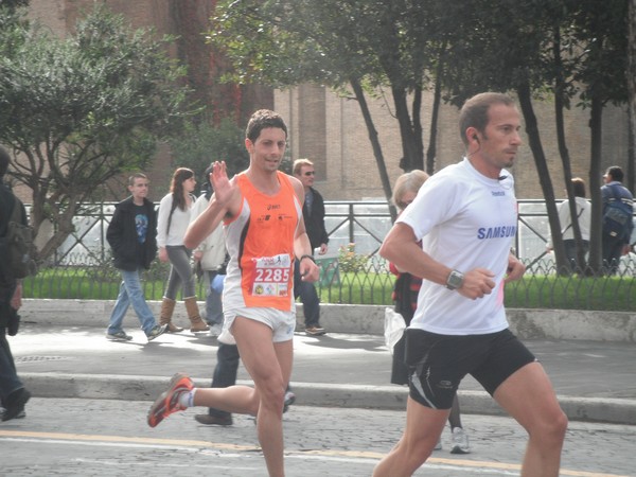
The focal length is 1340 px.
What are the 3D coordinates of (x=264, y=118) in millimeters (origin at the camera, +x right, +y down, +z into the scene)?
(-268, -603, 6719)

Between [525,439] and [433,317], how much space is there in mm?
3238

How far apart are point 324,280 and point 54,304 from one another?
3375 millimetres

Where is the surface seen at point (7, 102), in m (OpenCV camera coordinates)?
(-4.76, -2.09, 20.59)

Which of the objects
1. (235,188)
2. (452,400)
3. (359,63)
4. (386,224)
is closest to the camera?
(452,400)

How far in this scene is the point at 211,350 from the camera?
43.2ft

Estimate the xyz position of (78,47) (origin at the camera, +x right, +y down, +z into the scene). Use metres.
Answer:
(-4.15, -3.33, 23.30)

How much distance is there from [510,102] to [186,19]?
40055mm

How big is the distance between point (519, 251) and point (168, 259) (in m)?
11.8

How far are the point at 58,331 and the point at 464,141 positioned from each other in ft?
35.8

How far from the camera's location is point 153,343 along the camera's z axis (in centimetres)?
1398

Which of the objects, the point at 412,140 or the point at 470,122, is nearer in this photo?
the point at 470,122

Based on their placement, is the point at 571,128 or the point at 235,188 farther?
the point at 571,128

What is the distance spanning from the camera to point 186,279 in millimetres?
14734

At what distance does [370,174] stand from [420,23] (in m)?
31.1

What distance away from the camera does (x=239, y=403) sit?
6707 millimetres

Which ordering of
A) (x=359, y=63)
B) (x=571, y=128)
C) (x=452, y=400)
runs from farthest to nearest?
(x=571, y=128) > (x=359, y=63) > (x=452, y=400)

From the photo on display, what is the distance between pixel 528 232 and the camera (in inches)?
987

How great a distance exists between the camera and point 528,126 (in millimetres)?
19203

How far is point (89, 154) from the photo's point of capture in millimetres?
22891

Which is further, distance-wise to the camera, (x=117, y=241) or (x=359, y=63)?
(x=359, y=63)

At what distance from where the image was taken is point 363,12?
16.9m

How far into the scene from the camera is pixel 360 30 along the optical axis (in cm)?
1686
